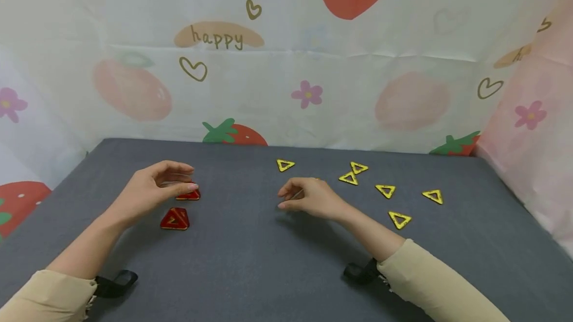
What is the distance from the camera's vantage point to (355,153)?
26.00 inches

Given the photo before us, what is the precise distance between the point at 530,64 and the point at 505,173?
0.892 ft

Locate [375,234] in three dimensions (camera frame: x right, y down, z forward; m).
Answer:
(0.130, 0.119, 0.353)

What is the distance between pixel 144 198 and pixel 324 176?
0.367 metres

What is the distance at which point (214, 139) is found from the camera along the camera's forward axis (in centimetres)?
65.1

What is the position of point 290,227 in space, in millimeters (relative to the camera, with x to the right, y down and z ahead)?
(9, 145, 483)

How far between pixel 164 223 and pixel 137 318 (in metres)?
0.163

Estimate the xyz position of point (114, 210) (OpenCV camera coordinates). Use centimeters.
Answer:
(-22.8, 7.3, 34.0)

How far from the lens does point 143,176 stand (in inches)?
14.97

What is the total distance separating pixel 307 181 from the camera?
431 millimetres

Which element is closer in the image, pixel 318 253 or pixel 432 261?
pixel 432 261

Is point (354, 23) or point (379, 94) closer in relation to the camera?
point (354, 23)

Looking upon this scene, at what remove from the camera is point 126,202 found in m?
0.348

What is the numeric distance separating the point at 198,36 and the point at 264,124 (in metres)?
0.239

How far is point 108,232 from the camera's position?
1.071 ft

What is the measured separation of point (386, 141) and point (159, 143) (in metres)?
0.583

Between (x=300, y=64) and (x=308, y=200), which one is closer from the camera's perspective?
(x=308, y=200)

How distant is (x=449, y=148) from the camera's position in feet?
2.130

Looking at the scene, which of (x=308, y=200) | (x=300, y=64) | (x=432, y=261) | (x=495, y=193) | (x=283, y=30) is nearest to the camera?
(x=432, y=261)

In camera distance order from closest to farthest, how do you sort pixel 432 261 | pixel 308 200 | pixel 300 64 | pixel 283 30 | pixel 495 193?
pixel 432 261 → pixel 308 200 → pixel 283 30 → pixel 300 64 → pixel 495 193

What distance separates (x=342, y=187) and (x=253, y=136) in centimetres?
26.5

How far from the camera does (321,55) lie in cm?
49.0

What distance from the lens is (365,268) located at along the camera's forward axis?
0.370m
